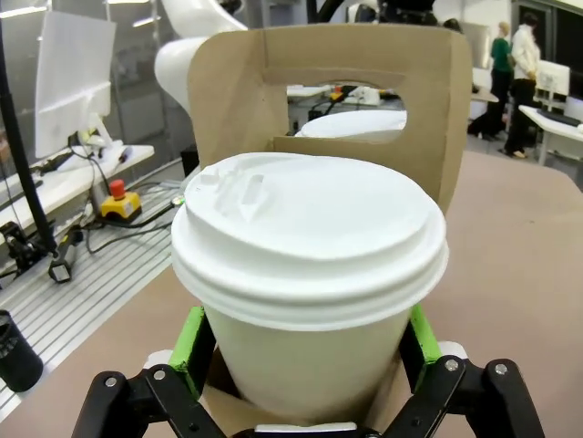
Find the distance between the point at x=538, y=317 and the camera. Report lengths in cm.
24.8 cm
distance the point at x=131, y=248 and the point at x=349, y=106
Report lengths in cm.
167.3 cm
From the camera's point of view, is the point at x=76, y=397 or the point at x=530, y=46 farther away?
the point at x=530, y=46
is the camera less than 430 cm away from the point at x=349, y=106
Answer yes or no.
yes
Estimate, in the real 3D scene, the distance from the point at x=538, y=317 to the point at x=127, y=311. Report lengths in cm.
40.8 cm
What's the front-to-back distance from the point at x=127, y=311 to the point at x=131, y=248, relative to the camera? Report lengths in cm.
36.1 cm
